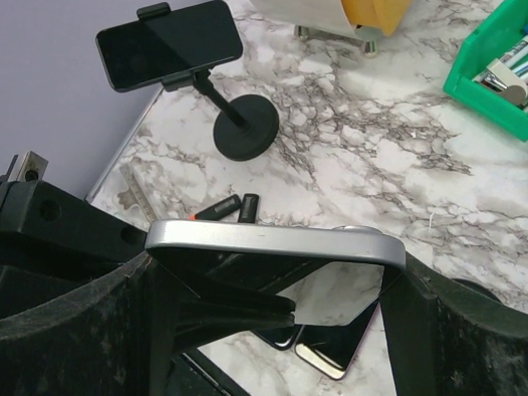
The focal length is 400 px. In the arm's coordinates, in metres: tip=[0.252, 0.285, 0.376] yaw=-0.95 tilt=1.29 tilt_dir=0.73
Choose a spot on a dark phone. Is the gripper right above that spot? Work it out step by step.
Dark phone: pixel (196, 38)
Where the gripper would land: (404, 324)
Offset right in the image ≈ -0.157 m
Offset up in the image ≈ 0.286 m
Image right, in the arm's axes = (cos(yaw), sin(yaw)) = (cos(-0.95), sin(-0.95)) = (0.582, -0.813)
Image up, in the arm's axes = (-sin(yaw), cos(yaw)) = (0.813, 0.582)
Move = offset right × image right + offset up × image up = -0.157 × (0.582, -0.813) + 0.286 × (0.813, 0.582) = (0.141, 0.294) m
New position = tip + move = (0.252, 0.285) + (0.141, 0.294) = (0.393, 0.579) m
Distance to move = √(0.141² + 0.294²) = 0.326 m
Lined up (within 0.02 m)? 0.326 ≥ 0.02, so no
